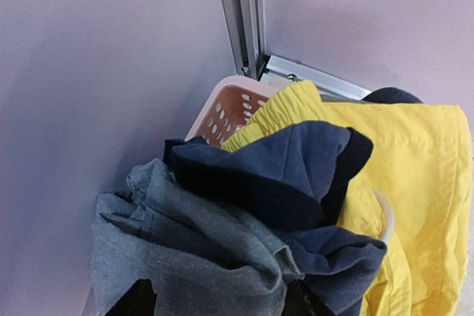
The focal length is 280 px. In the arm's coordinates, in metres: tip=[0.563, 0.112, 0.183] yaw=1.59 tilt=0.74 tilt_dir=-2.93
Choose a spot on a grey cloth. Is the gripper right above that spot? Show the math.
Grey cloth: at (219, 269)
Going straight down, the gripper lands at: (219, 294)
Gap right in the picture ≈ 0.000 m
Gap up in the picture ≈ 0.010 m
Picture right, in the arm's axes = (cos(yaw), sin(yaw)) = (cos(1.59), sin(1.59)) = (-0.019, 1.000)
Picture up, in the arm's axes = (-sin(yaw), cos(yaw)) = (-1.000, -0.019)
Move = gap right × picture right + gap up × picture up = 0.000 × (-0.019, 1.000) + 0.010 × (-1.000, -0.019) = (-0.010, 0.000) m
New position = tip + move = (0.563, 0.112) + (-0.010, 0.000) = (0.553, 0.112) m
Distance to move = √((-0.010)² + 0.000²) = 0.010 m
Lined up (within 0.02 m)? 0.010 < 0.02, so yes
